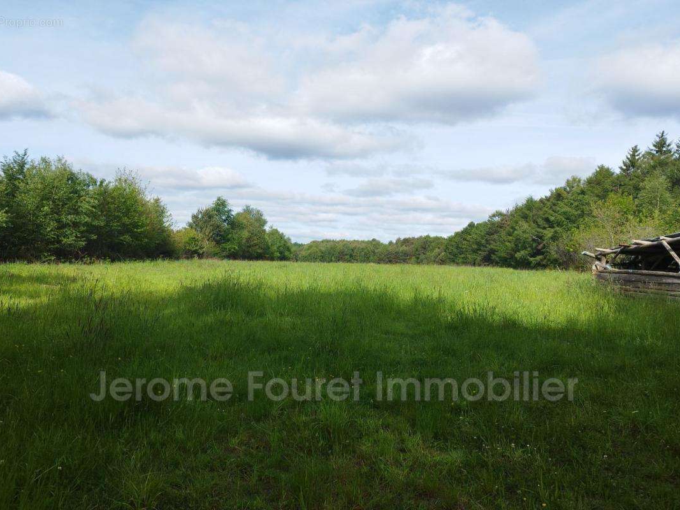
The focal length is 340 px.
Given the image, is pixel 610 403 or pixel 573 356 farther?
pixel 573 356

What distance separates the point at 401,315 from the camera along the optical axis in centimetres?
721

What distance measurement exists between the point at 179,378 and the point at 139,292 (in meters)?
5.81

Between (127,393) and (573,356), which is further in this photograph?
(573,356)

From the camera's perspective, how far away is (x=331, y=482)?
241 centimetres

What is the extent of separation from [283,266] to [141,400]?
60.6ft

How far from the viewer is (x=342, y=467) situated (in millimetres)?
2535

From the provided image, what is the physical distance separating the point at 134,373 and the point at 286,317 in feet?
10.5

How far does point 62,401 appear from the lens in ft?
9.64

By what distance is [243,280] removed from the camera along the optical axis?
36.0 feet

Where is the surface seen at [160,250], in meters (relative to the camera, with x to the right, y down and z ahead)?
(-22.61, -0.56, 42.58)

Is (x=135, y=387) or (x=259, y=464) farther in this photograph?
(x=135, y=387)

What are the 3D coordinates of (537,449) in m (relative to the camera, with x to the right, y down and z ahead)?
(1.67, 1.64, 2.92)

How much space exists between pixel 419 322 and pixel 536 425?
3.52m

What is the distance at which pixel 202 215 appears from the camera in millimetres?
64716

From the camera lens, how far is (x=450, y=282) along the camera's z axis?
12938 millimetres

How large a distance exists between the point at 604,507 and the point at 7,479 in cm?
378

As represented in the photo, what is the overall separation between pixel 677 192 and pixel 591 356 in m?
59.4

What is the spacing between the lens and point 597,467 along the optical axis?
105 inches

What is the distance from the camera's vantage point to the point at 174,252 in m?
44.7

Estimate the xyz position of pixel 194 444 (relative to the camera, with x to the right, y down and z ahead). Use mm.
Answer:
(-1167, 1516, 2710)

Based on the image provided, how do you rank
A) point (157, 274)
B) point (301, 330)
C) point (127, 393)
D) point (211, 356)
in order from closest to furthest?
point (127, 393), point (211, 356), point (301, 330), point (157, 274)

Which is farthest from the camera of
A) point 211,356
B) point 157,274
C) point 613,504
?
point 157,274
